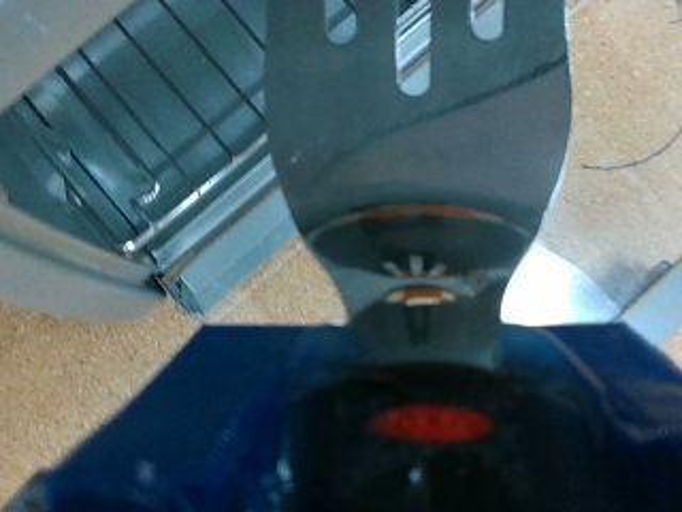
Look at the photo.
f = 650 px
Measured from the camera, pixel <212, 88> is 9.7 in away.
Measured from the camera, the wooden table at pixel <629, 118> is 15.1 in away.
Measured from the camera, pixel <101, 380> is 14.4 in away.
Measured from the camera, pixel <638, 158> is 15.0 in away.
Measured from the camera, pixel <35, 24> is 5.6 in away.
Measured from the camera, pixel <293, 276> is 14.6 in away.
